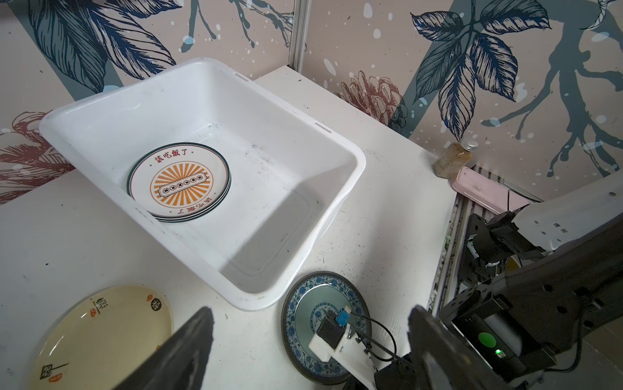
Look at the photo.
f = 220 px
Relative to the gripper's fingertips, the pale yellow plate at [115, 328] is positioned 28 centimeters left, 22 centimeters down and 14 centimeters forward.
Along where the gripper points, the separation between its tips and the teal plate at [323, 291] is 21 centimeters.
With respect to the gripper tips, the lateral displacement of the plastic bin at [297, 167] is 2 centimeters left.
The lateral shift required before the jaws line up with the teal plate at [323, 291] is 3 centimeters right.
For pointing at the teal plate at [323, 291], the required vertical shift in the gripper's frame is down.
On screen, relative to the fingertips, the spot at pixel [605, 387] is lower.
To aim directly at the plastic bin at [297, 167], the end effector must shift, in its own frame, down.
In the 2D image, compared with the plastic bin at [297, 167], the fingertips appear lower.
